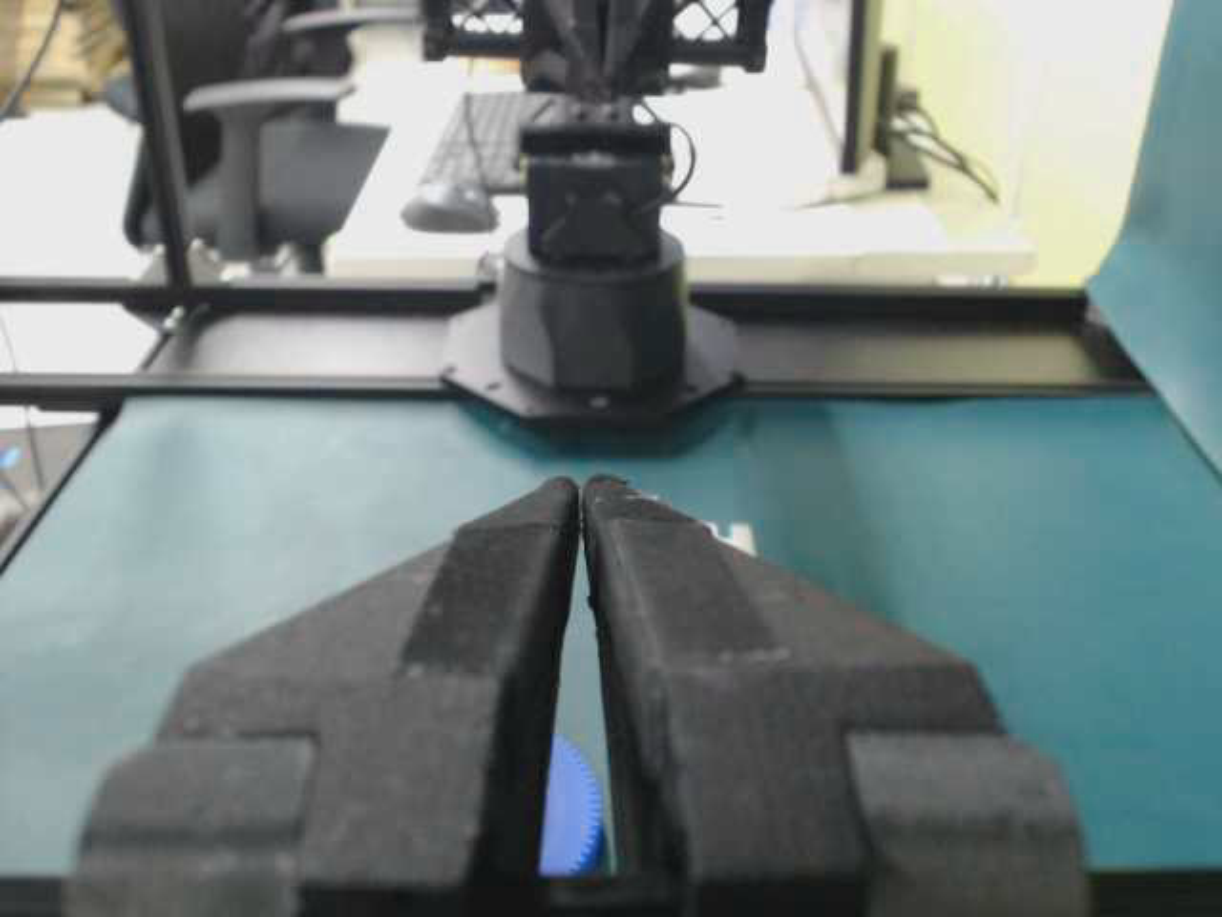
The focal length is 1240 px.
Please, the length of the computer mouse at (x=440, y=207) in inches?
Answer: 3.1 inches
